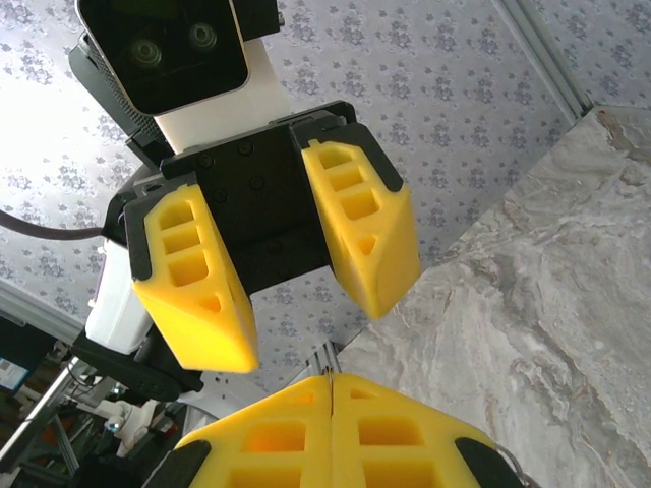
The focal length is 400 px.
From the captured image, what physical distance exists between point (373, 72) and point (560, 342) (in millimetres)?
536

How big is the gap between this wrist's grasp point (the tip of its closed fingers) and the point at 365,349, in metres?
0.747

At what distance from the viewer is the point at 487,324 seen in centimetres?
62.6

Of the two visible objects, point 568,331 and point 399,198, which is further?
point 568,331

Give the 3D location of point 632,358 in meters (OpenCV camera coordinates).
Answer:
(0.350, 0.131, 0.451)

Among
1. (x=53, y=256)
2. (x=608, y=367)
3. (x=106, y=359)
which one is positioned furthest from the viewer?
(x=53, y=256)

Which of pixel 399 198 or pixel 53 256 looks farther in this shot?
pixel 53 256

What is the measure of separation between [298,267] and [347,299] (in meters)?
0.728

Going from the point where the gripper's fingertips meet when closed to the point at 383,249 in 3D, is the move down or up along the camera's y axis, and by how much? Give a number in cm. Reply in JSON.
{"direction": "up", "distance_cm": 3.4}

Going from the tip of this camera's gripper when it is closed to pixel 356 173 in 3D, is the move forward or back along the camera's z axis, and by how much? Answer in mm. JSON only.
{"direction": "forward", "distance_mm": 38}

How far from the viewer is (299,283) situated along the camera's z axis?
33.84 inches

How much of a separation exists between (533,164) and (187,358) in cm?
90.5

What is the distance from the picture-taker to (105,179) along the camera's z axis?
27.87 inches

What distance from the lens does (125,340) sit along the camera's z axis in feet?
1.324

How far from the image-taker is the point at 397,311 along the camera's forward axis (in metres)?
0.815

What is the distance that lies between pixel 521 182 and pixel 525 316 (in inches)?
12.17

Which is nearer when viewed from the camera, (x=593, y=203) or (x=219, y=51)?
(x=219, y=51)

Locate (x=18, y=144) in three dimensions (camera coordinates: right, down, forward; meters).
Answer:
(-0.520, -0.168, 0.663)

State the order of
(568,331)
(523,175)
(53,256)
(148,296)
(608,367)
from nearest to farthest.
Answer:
(148,296) < (608,367) < (568,331) < (53,256) < (523,175)

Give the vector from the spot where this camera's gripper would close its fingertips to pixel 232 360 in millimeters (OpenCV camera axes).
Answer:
(-26, -5, 10)

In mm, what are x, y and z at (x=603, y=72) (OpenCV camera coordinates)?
(487, -302, 691)

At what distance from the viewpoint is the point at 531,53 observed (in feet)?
2.461

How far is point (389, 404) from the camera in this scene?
0.075 m

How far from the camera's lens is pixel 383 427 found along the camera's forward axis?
0.072 meters

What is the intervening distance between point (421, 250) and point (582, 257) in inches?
13.77

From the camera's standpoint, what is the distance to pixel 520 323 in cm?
58.5

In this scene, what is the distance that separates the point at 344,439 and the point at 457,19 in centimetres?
81.5
